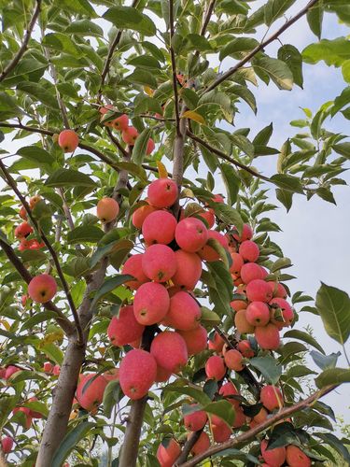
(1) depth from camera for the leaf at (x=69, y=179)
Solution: about 78.6 cm
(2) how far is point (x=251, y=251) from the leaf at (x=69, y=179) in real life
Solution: about 35.3 cm
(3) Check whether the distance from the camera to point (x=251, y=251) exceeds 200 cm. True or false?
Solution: false
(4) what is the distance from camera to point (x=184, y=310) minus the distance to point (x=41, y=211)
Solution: about -15.3 cm
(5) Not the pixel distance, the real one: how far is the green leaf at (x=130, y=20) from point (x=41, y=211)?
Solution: about 25.4 cm
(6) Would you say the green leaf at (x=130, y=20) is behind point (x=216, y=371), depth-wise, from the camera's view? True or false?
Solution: false
